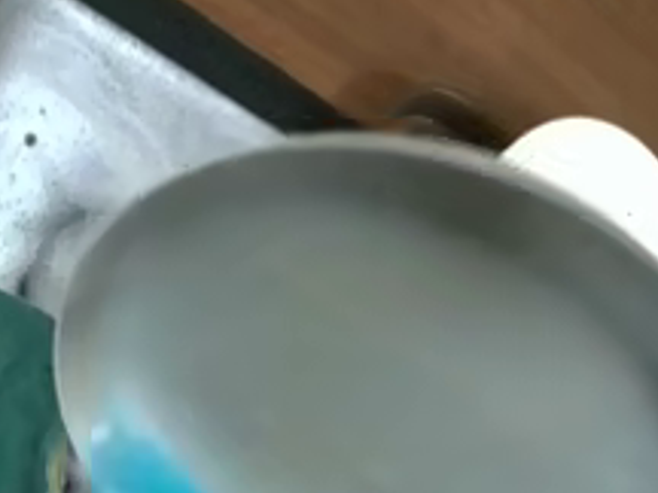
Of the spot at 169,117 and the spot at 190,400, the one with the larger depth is the spot at 169,117.
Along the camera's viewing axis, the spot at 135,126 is 397 millimeters out.
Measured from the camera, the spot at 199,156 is 413 millimeters away.
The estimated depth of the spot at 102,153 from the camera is 387 millimeters.
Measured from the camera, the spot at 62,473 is 345 millimeters away.
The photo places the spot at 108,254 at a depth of 252 millimeters.
